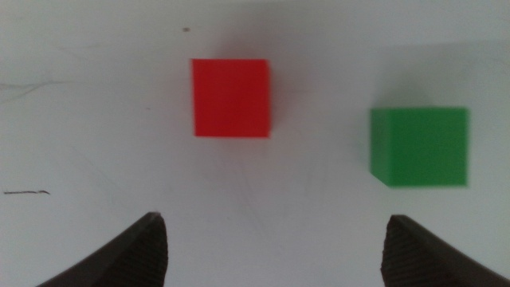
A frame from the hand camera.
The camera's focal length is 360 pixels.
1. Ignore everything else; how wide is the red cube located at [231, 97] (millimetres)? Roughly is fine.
49 millimeters
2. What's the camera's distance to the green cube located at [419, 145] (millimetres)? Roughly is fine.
227 millimeters
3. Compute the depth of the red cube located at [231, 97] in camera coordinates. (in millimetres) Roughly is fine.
226 millimeters
